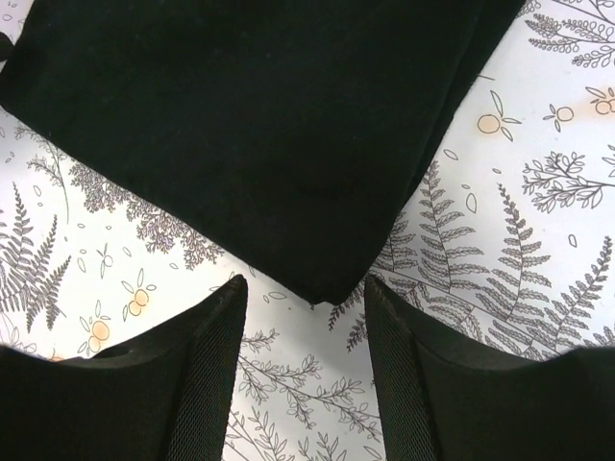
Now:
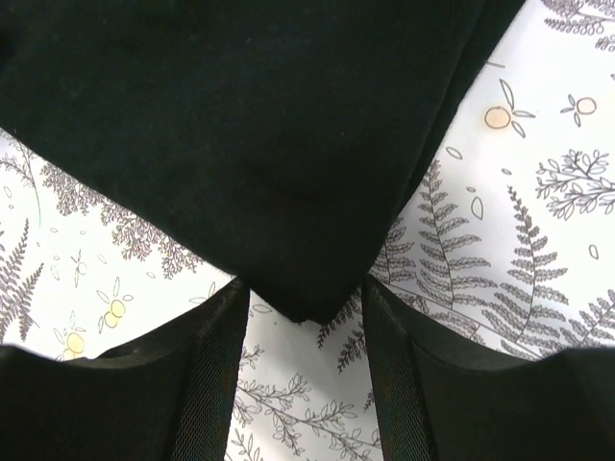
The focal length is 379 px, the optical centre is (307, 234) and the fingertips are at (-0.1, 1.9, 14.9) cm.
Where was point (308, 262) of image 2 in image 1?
[320, 251]
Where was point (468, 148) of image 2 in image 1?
[463, 150]
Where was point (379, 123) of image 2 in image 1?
[384, 128]
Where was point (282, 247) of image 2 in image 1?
[297, 238]
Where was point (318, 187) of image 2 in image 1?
[330, 185]
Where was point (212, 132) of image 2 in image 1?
[239, 135]
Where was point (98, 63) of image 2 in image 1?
[127, 73]
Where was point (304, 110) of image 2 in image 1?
[317, 117]
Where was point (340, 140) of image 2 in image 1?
[352, 143]
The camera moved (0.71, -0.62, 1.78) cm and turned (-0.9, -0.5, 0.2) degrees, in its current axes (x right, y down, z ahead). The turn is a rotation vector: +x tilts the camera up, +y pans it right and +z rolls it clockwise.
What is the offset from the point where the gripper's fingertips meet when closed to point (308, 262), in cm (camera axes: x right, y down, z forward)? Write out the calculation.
Same point in image 1: (320, 251)
Lens distortion: small
With the camera's turn undone = (320, 251) rotated by (0.9, 0.5, -0.2) degrees = (323, 245)
Disparity in y = 245 - 262 = -17 px
Pixels from centre = 245 - 234 = 11 px
Depth = (focal length * move down - pixels from centre * move ahead) / disparity = (379 * (-0.62) - 11 * 1.78) / (-17) = (-234.98 - 19.58) / (-17) = -254.56 / (-17) = 15.0 cm
Right of the camera = (x - centre x) * depth / focal length = (308 - 307) * 15.0 / 379 = 0.0 cm
Down from the camera = (y - centre y) * depth / focal length = (262 - 234) * 15.0 / 379 = 1.1 cm
Offset = (right, down, depth) - fingertips = (0.0, 1.1, 15.0) - (-0.1, 1.9, 14.9) = (0.1, -0.8, 0.1) cm
Between the fingers? maybe
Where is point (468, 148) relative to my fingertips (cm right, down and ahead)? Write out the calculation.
Same point in image 1: (463, 150)
Lens distortion: small
With the camera's turn undone = (463, 150) rotated by (0.9, 0.5, -0.2) degrees = (467, 143)
Disparity in y = 143 - 148 = -5 px, too small to triangulate
Depth ≈ 14.0 cm
Right of the camera = (x - centre x) * depth / focal length = (468 - 307) * 14.0 / 379 = 5.9 cm
Down from the camera = (y - centre y) * depth / focal length = (148 - 234) * 14.0 / 379 = -3.2 cm
Offset = (right, down, depth) - fingertips = (5.9, -3.2, 14.0) - (-0.1, 1.9, 14.9) = (6.0, -5.1, -0.9) cm
Between the fingers? no
